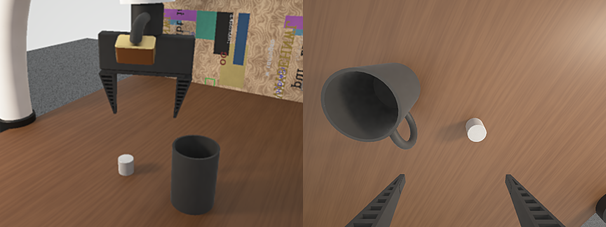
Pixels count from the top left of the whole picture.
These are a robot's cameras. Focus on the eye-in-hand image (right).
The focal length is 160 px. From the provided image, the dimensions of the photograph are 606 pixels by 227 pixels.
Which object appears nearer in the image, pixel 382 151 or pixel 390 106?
pixel 390 106

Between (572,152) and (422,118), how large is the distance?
0.272 meters

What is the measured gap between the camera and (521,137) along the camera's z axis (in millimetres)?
272

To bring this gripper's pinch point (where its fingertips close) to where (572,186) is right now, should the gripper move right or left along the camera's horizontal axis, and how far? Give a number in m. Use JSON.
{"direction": "right", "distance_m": 0.231}

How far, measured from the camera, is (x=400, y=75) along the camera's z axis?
17.2 centimetres

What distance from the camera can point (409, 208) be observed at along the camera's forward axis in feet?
1.051

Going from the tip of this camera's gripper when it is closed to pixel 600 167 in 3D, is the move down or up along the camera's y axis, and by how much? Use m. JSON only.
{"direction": "down", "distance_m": 0.040}

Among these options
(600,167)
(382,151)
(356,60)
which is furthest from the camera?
(600,167)

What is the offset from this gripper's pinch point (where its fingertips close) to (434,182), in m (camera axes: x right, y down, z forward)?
(-0.038, 0.069, 0.148)

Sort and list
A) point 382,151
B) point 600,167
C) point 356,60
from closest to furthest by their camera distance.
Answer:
point 356,60
point 382,151
point 600,167

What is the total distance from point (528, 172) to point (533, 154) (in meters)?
0.041

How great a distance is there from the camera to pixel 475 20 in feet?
0.685

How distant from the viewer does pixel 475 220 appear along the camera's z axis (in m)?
0.338

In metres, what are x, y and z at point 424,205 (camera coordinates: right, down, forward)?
(-0.059, 0.185, 0.319)

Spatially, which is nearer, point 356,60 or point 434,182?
point 356,60

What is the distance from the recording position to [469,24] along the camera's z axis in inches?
8.28

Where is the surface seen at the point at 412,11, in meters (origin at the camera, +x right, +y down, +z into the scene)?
(-0.054, -0.131, 0.203)

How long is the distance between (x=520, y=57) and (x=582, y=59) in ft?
0.299

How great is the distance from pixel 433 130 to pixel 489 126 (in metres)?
0.093

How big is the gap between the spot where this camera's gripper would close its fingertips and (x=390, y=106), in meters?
0.152

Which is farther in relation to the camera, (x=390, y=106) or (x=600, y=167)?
(x=600, y=167)

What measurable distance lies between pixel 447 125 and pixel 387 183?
165mm

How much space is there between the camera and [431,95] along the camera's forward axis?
242mm

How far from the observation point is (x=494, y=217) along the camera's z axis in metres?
0.336

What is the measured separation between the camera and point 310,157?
0.895ft

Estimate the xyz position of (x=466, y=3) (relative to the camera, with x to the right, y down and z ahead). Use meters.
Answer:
(0.015, -0.140, 0.202)

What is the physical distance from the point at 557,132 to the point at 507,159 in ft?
0.317
